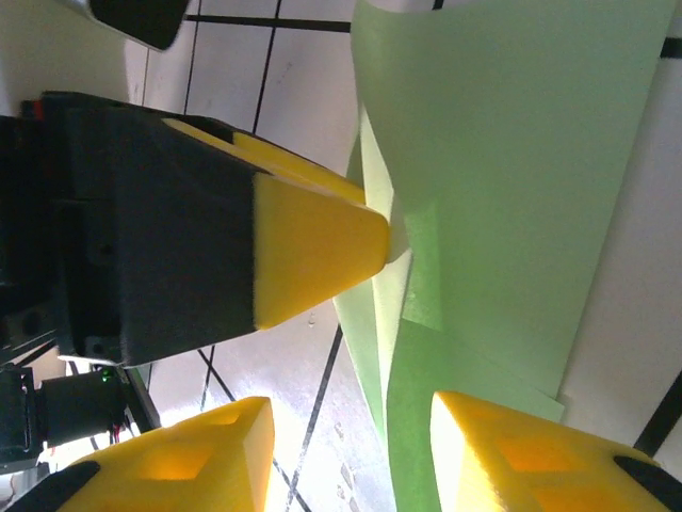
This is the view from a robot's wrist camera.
Q: Robot, how far forward along the gripper's pointing direction is the sheet located at x=512, y=160 from your fingertips?
A: The sheet located at x=512, y=160 lies ahead of the gripper tips, along the gripper axis, by 48 mm.
Q: Relative to the gripper, is the sheet located at x=512, y=160 on the left? (yes/no)
A: no
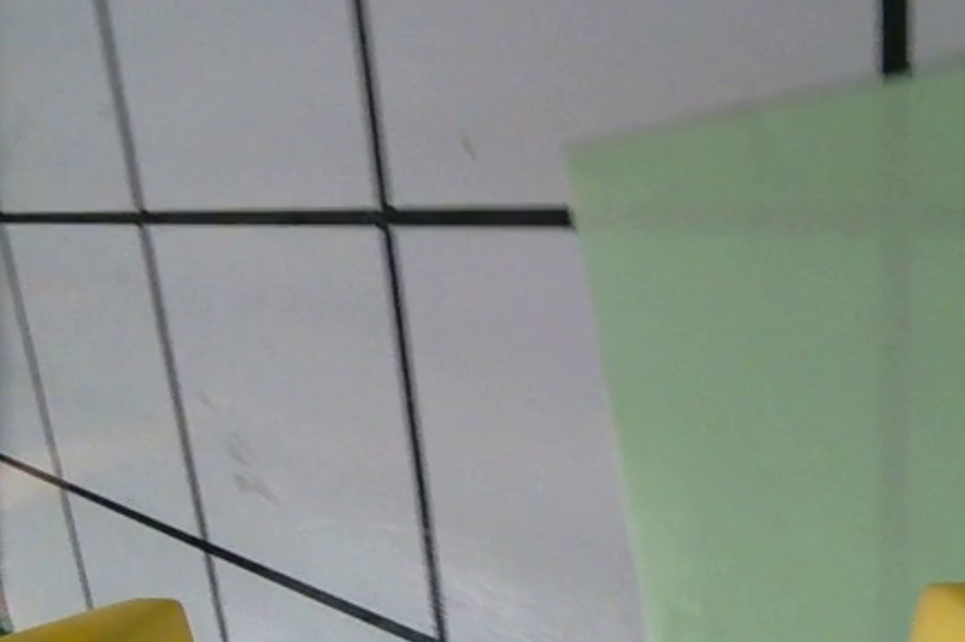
Q: Robot, how far forward along the gripper's pointing direction is the paper located at x=926, y=352 from your fingertips?
A: The paper located at x=926, y=352 lies ahead of the gripper tips, along the gripper axis, by 35 mm.
Q: Relative to the gripper, is the paper located at x=926, y=352 on the left? (yes/no)
A: no
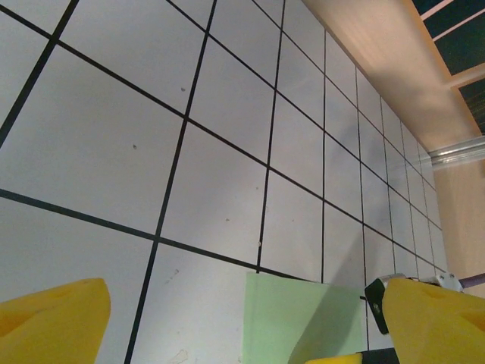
Q: Robot, how far forward along the gripper's pointing direction is the green sheet located at x=304, y=319 from your fingertips?
A: The green sheet located at x=304, y=319 lies ahead of the gripper tips, along the gripper axis, by 131 mm.
Q: Relative to the gripper, is the green sheet located at x=304, y=319 on the left? (yes/no)
A: no
